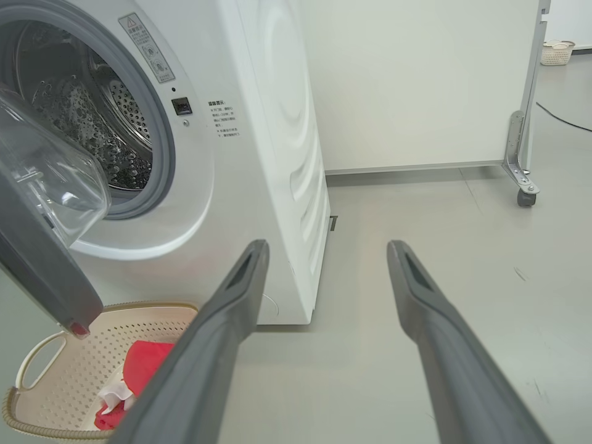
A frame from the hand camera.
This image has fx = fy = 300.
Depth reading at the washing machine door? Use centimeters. 22.5
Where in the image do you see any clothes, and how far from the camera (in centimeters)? (x=144, y=364), 44.8 centimeters
